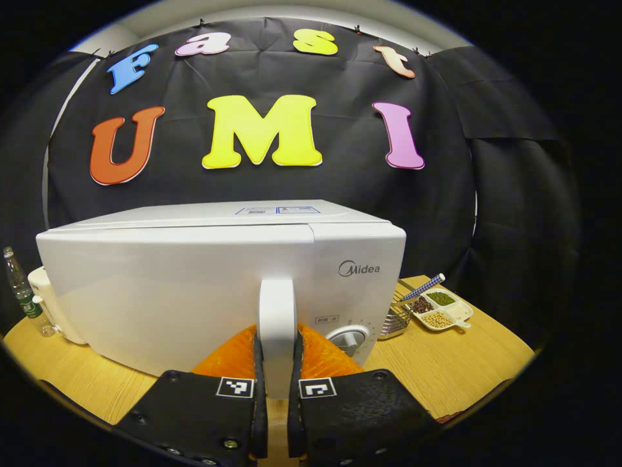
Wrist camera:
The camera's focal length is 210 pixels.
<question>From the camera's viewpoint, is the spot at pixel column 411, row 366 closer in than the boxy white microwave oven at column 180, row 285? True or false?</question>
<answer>false</answer>
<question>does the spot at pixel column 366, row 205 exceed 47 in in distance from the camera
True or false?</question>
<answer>false</answer>
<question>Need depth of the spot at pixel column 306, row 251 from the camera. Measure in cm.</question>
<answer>Estimated at 12.4 cm.</answer>
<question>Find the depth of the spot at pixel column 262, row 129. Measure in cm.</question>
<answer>I'd estimate 52.1 cm.</answer>
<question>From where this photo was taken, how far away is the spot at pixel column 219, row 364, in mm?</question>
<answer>77 mm, roughly.</answer>
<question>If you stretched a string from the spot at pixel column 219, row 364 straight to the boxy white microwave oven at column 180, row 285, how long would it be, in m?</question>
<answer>I get 0.066 m.</answer>
